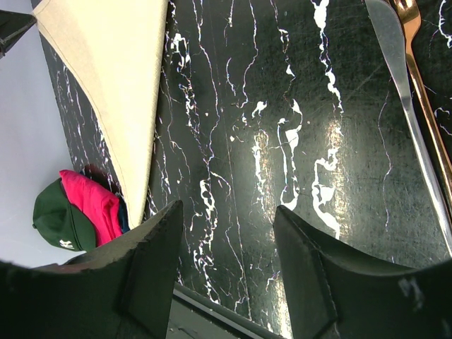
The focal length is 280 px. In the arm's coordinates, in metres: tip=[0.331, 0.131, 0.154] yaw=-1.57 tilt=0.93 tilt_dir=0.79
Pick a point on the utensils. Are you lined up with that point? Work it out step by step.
Utensils: at (417, 85)
Spot straight below the gripper: (335, 162)
Gap right in the image ≈ 0.054 m
Gap up in the image ≈ 0.065 m
Image right, in the arm's axes = (cos(yaw), sin(yaw)) = (cos(-1.57), sin(-1.57)) = (0.001, -1.000)
Image up, in the arm's axes = (-sin(yaw), cos(yaw)) = (1.000, 0.001)
Move = gap right × image right + gap up × image up = 0.054 × (0.001, -1.000) + 0.065 × (1.000, 0.001) = (0.065, -0.054) m
New position = tip + move = (0.331, 0.131) + (0.065, -0.054) = (0.396, 0.077) m
Length of the move = √(0.065² + (-0.054)²) = 0.085 m
Lined up (within 0.02 m)? 0.085 ≥ 0.02, so no
